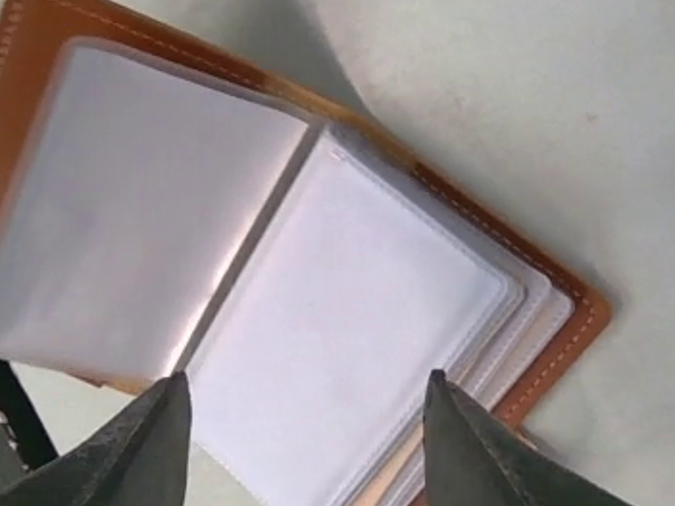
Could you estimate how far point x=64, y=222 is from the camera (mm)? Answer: 190 millimeters
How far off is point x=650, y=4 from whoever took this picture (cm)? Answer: 17.5 centimeters
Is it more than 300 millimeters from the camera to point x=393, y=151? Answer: nope
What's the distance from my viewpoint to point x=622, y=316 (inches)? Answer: 7.6 inches
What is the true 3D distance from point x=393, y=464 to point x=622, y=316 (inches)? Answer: 2.7 inches
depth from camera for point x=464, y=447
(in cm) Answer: 11.0 centimeters
